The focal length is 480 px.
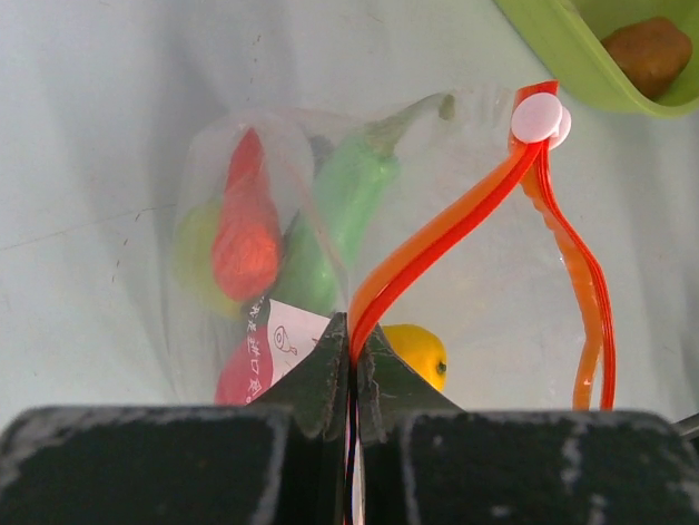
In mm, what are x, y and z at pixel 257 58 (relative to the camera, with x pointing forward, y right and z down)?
(355, -68, -151)

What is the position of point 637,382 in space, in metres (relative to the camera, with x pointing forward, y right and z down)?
(0.465, 0.285, 0.119)

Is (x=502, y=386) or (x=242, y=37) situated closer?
(x=242, y=37)

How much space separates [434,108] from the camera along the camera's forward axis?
398mm

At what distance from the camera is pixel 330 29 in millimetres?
369

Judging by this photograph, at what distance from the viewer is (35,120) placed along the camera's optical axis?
1.044 feet

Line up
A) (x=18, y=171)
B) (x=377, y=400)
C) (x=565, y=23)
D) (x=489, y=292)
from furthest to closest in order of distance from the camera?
(x=489, y=292), (x=565, y=23), (x=18, y=171), (x=377, y=400)

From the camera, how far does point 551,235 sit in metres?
0.429

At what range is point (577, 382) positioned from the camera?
44.4 cm

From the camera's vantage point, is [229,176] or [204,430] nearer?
[204,430]

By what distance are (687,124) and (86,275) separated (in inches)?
21.96

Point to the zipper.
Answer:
(443, 233)

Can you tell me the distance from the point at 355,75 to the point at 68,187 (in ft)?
0.730

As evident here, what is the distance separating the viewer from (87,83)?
0.326 meters

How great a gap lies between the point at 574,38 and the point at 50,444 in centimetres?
40.8

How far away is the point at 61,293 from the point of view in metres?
0.326

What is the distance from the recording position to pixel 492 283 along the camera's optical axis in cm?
41.6

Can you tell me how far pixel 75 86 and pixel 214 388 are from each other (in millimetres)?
230
